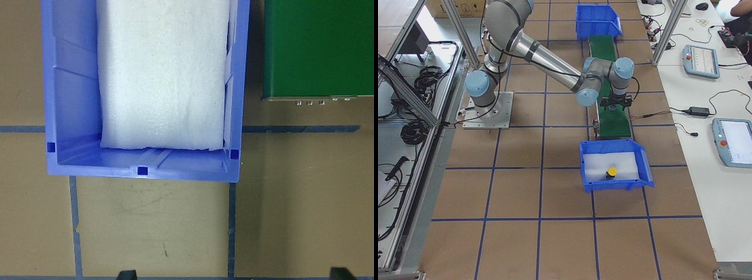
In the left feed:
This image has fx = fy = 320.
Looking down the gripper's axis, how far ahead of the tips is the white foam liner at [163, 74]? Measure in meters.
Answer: 0.271 meters.
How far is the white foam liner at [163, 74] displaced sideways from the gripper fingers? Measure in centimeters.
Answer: Left 7.1 centimeters.
